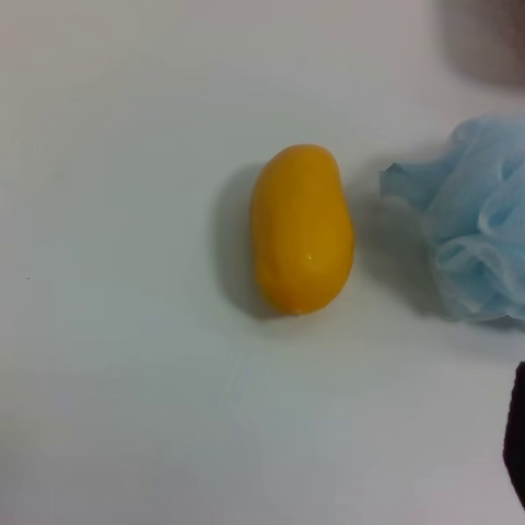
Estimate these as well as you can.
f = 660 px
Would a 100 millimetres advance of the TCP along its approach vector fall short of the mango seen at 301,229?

Yes.

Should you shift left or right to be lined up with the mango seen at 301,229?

Right.

